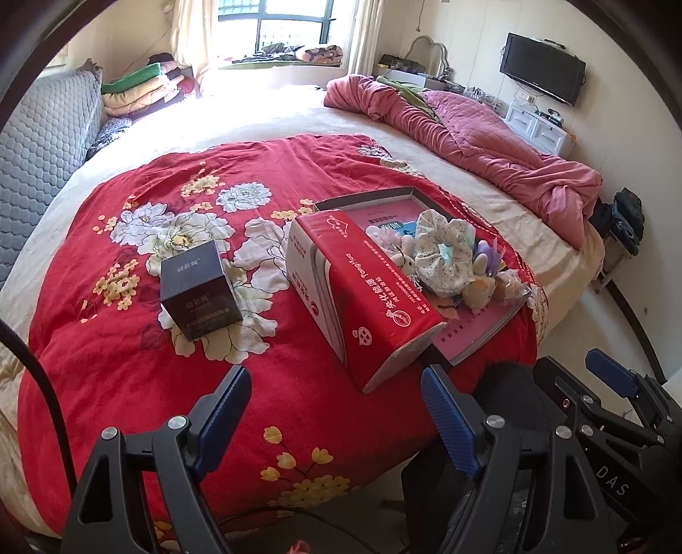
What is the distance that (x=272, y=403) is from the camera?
23.0 centimetres

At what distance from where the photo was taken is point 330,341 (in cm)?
26.8

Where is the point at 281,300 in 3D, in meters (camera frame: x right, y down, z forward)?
(-0.067, 0.003, 0.303)

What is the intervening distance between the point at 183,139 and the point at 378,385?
92.4 centimetres

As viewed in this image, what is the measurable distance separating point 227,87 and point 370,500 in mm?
3210

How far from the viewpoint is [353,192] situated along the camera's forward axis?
1.555 feet

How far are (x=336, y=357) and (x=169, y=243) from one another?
0.308 meters

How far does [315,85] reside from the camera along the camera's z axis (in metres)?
1.663

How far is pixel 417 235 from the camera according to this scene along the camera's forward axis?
0.995 feet

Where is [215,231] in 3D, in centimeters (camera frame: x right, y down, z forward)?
(-19.2, -10.4, 36.8)

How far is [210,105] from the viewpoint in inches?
39.93

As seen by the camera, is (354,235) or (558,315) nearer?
(354,235)

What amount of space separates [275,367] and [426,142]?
2.926 ft

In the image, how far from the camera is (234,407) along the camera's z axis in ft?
0.311

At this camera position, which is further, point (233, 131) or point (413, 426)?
point (233, 131)

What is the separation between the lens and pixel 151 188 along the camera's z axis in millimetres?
431

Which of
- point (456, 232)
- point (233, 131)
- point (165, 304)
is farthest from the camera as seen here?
point (233, 131)
